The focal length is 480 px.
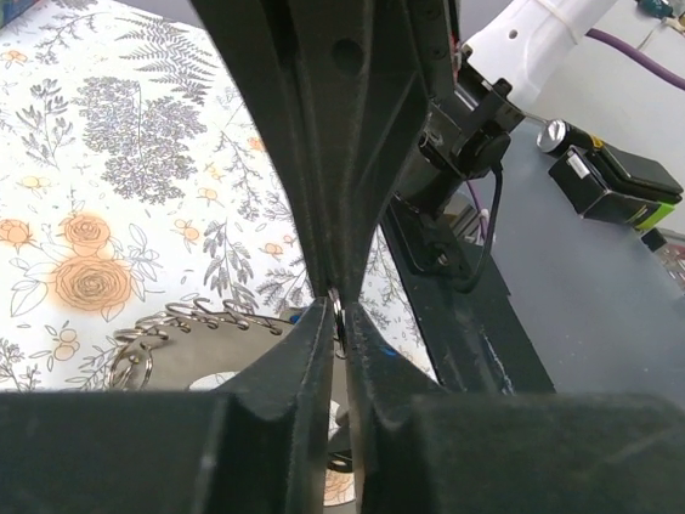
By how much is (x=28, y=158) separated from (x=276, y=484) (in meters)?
0.35

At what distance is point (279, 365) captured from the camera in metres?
0.09

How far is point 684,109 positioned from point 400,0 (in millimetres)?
2484

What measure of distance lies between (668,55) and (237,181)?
2.50 metres

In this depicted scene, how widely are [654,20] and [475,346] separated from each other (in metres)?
2.57

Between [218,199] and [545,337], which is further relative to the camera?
[545,337]

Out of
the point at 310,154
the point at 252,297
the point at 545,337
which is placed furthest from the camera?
the point at 545,337

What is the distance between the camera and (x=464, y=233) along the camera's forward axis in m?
0.51

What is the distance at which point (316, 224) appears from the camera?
0.14 meters

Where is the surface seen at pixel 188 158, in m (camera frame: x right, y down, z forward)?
(-0.127, -0.081, 0.392)

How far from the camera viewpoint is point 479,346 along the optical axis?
400 millimetres

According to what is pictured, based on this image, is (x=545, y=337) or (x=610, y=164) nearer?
(x=545, y=337)

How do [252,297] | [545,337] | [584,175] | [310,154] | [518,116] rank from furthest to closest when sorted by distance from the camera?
1. [584,175]
2. [545,337]
3. [518,116]
4. [252,297]
5. [310,154]

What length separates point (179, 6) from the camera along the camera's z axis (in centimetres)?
54.5

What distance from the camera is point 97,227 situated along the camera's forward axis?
0.31 meters

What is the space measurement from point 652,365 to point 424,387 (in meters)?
0.54

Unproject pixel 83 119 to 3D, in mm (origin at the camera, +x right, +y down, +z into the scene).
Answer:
(-202, -107, 366)

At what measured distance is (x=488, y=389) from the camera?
0.37 metres

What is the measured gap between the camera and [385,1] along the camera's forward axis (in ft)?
0.39

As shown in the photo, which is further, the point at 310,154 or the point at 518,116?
the point at 518,116

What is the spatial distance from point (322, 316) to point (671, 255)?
2.575 ft

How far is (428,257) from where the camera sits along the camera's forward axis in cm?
43.9

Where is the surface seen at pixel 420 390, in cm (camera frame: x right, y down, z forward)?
(1.3, 2.1, 7.7)
